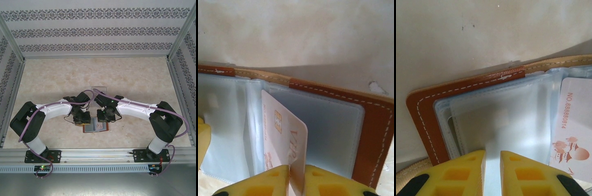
Cam-frame TCP up/down to face the pale credit card @ (286,127):
up
the pale credit card @ (286,127) offset left or right of the fingertips (inches; positive means right):
-0.2
TCP to the pale credit card @ (286,127) along tool axis (inches):
0.4
